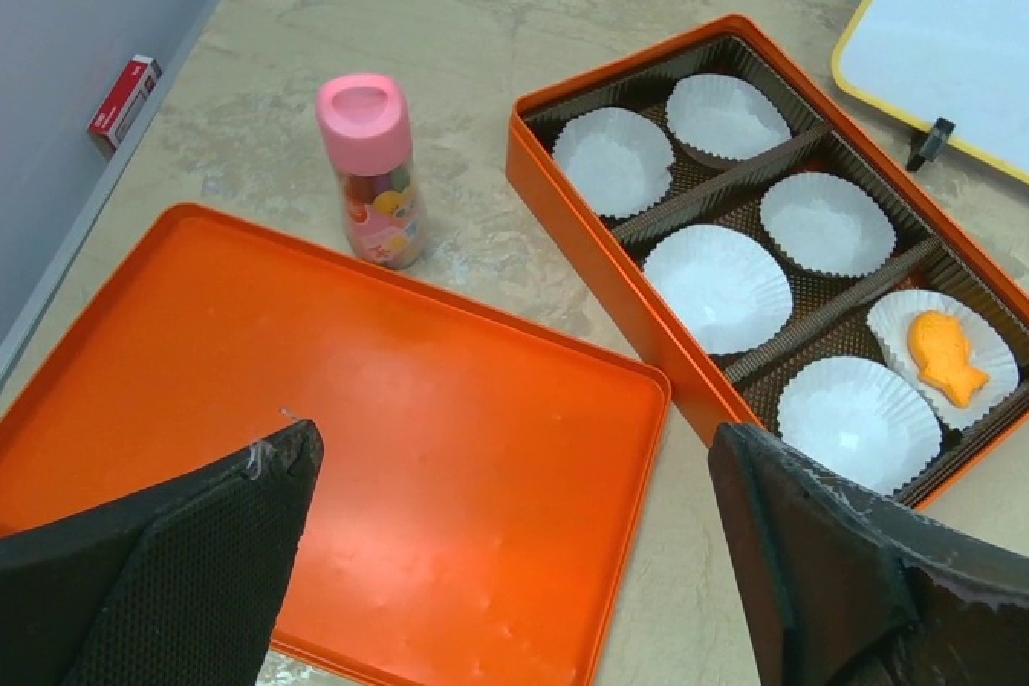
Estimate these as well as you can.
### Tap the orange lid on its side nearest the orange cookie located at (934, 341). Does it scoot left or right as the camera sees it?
left

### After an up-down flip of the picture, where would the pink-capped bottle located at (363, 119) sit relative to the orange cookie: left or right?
left

